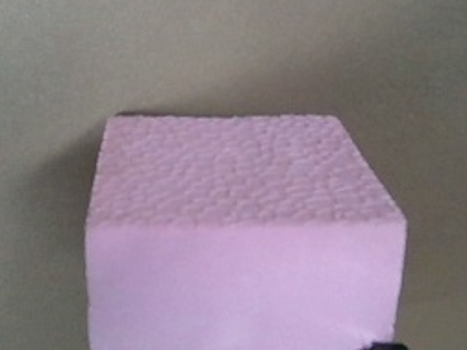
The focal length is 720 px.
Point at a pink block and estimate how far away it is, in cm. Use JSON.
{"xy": [247, 236], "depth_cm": 13.2}
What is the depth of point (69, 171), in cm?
19.3
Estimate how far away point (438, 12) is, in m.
0.179
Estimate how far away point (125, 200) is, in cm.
14.0
